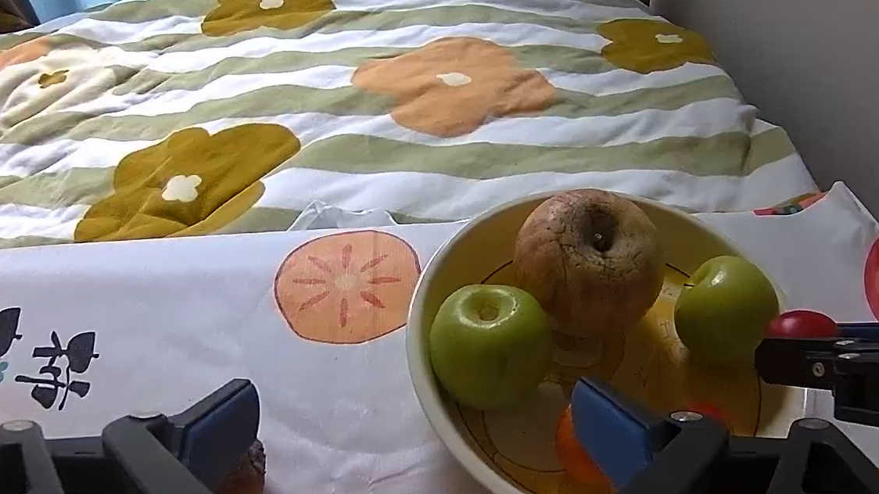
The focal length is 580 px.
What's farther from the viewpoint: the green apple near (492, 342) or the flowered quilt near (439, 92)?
The flowered quilt.

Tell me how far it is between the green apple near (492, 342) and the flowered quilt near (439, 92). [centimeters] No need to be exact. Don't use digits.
Sixty-four centimetres.

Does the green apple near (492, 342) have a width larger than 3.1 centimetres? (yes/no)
Yes.

